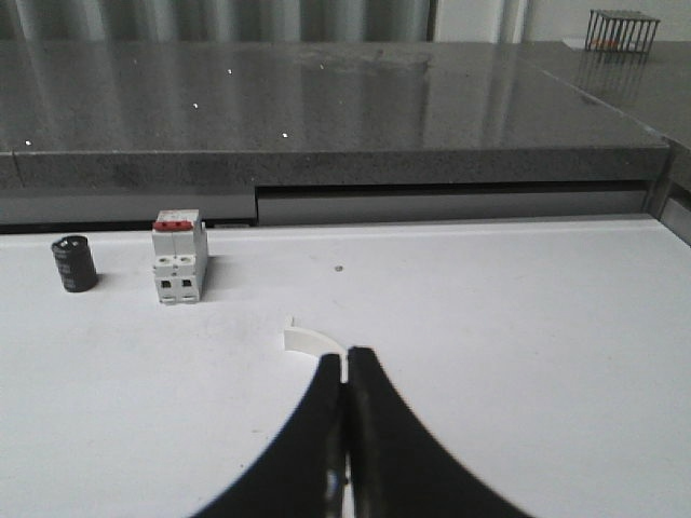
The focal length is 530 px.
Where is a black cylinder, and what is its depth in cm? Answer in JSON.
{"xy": [70, 250], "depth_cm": 47.2}
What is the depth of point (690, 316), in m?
0.48
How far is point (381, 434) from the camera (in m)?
0.08
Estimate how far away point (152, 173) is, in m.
0.54
